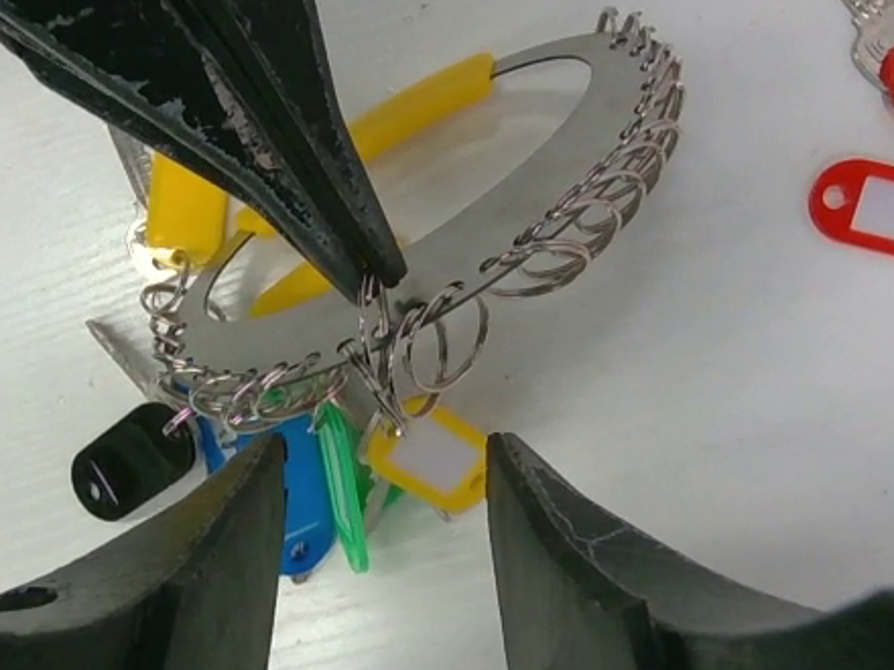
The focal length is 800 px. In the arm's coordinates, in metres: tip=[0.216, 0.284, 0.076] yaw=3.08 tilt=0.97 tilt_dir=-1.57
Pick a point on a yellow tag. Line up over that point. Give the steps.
Yellow tag: pixel (433, 461)
Going straight down, the gripper lands at: (401, 441)
Error right in the image ≈ 0.007 m
Error up in the image ≈ -0.005 m
Image right, in the arm's axes = (cos(yaw), sin(yaw)) = (cos(3.08), sin(3.08)) = (-0.998, 0.062)
Image up, in the arm's axes = (-sin(yaw), cos(yaw)) = (-0.062, -0.998)
Move = error right × image right + error up × image up = 0.007 × (-0.998, 0.062) + (-0.005) × (-0.062, -0.998) = (-0.007, 0.005) m
Target = tip + move = (0.216, 0.284) + (-0.007, 0.005) = (0.209, 0.289) m
Distance to move = √((-0.007)² + 0.005²) = 0.009 m
Lined up before the move (within 0.02 m)? 0.009 < 0.02, so yes
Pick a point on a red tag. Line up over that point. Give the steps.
Red tag: pixel (880, 208)
Going straight down, the gripper lands at: (401, 441)
Error right in the image ≈ 0.123 m
Error up in the image ≈ 0.061 m
Image right, in the arm's axes = (cos(yaw), sin(yaw)) = (cos(3.08), sin(3.08)) = (-0.998, 0.062)
Image up, in the arm's axes = (-sin(yaw), cos(yaw)) = (-0.062, -0.998)
Move = error right × image right + error up × image up = 0.123 × (-0.998, 0.062) + 0.061 × (-0.062, -0.998) = (-0.127, -0.053) m
Target = tip + move = (0.216, 0.284) + (-0.127, -0.053) = (0.089, 0.231) m
Distance to move = √((-0.127)² + (-0.053)²) = 0.138 m
Lined up before the move (within 0.02 m)? 0.138 ≥ 0.02, so no
